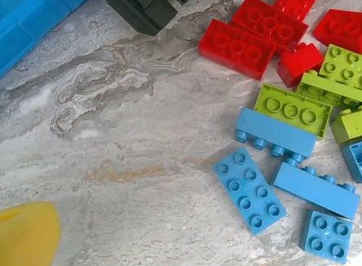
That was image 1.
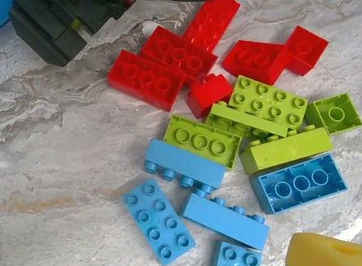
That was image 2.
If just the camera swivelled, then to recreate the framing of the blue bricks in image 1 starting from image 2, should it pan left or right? Left.
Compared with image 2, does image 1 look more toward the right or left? Left.
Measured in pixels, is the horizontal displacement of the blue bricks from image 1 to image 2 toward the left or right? Left.
